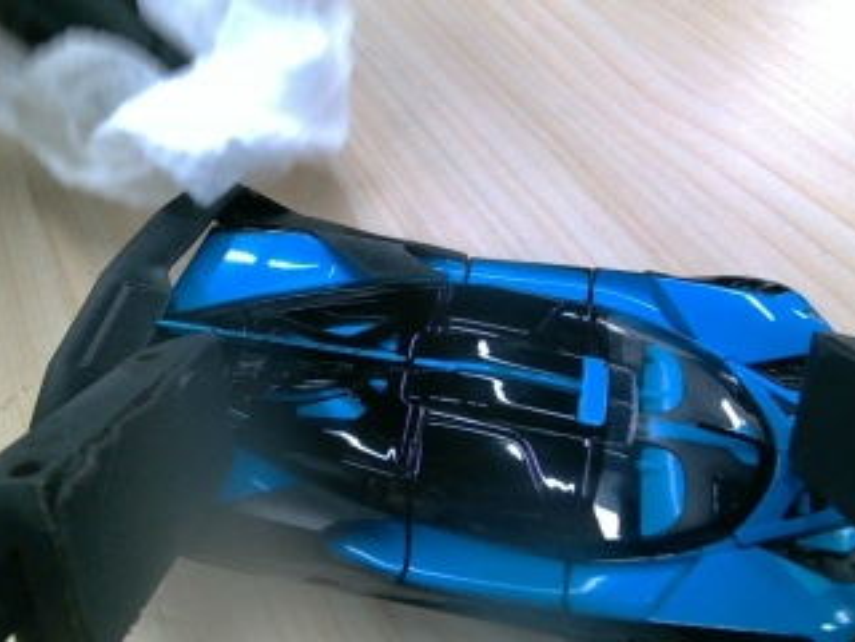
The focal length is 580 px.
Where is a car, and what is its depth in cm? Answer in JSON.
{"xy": [508, 421], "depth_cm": 8.8}
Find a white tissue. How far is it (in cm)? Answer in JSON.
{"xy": [140, 132], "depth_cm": 11.0}
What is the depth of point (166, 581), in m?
0.109
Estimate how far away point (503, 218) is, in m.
0.154
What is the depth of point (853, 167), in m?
0.160
